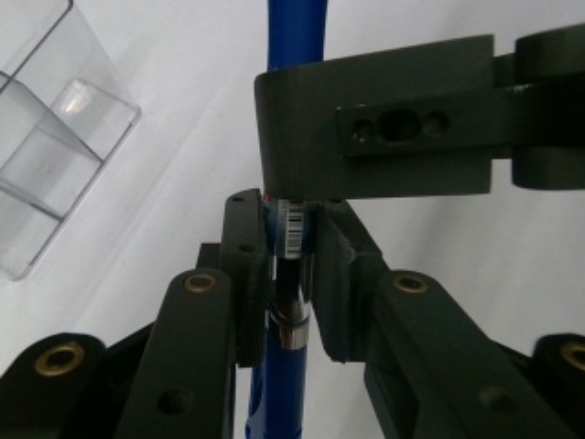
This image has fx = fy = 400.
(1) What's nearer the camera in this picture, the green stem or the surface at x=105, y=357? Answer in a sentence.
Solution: I can't spot any green stem.
(2) camera to the surface at x=8, y=306 distance pls
[cm] Answer in a sentence.
Solution: The depth is 20.7 centimeters.
(3) Judging by depth only, is the surface at x=46, y=260 nearer to the viewer than the surface at x=320, y=125? Write 1 for yes and 0 for no.
Solution: 0
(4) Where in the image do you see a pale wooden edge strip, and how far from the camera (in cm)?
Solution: No pale wooden edge strip in view, so I can't say.
(5) Point to the blue pen.
Solution: x=295, y=227
